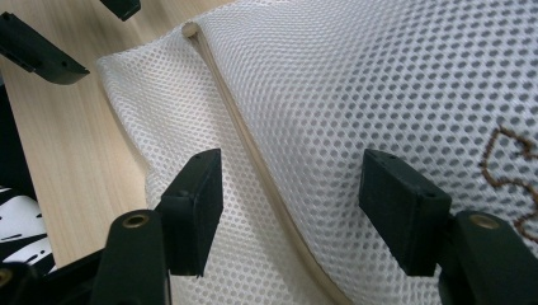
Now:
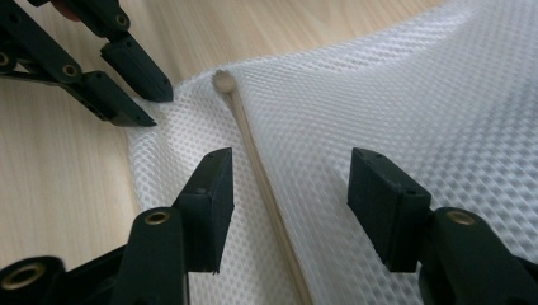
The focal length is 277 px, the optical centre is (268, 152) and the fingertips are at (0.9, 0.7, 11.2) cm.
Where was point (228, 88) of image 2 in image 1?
[192, 32]
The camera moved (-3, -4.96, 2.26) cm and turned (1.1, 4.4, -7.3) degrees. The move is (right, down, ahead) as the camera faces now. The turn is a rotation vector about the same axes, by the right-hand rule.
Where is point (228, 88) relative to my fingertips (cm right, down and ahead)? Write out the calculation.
Match in image 1: (192, 32)
Lens distortion: small
Without the rotation = (192, 32) rotated by (-1.1, -4.4, 7.3) degrees = (185, 26)
Disparity in y = 26 − 88 = -62 px
Pixels from centre = 26 − 152 = -126 px
Depth = (focal length × move down − pixels from centre × move ahead) / disparity = (277 × (-4.96) − (-126) × 2.26) / (-62) = (-1373.92 − (-284.76)) / (-62) = -1089.16 / (-62) = 17.6 cm
Right of the camera = (x − centre x) × depth / focal length = (228 − 268) × 17.6 / 277 = -2.5 cm
Down from the camera = (y − centre y) × depth / focal length = (88 − 152) × 17.6 / 277 = -4.1 cm
From the fingertips = (right, down, depth) − fingertips = (-2.5, -4.1, 17.6) − (0.9, 0.7, 11.2) = (-3.4, -4.8, 6.4) cm
If I closed now, would that point be between the fingertips? no
